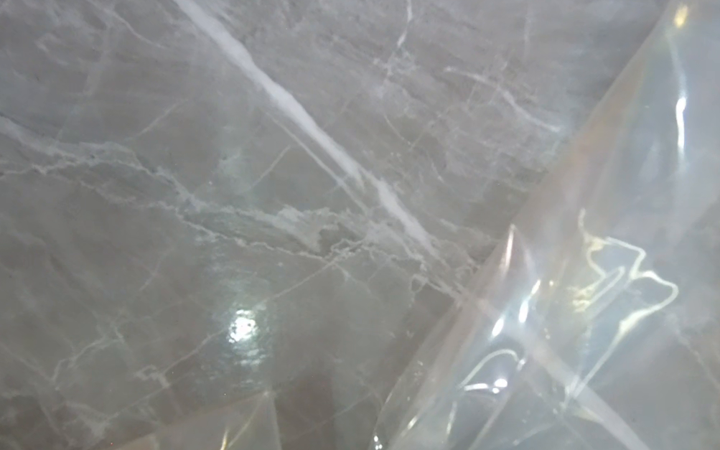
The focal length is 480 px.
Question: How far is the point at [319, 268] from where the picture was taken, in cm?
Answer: It's roughly 12.9 cm from the lens.

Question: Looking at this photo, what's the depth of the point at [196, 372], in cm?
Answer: Close to 13.0 cm.

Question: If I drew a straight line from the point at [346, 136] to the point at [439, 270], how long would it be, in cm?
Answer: Looks like 4.2 cm.

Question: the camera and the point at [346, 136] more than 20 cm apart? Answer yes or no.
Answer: no

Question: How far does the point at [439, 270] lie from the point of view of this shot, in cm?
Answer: Somewhere near 12.4 cm.

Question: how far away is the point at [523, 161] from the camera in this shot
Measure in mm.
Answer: The camera is 124 mm from the point at [523, 161].

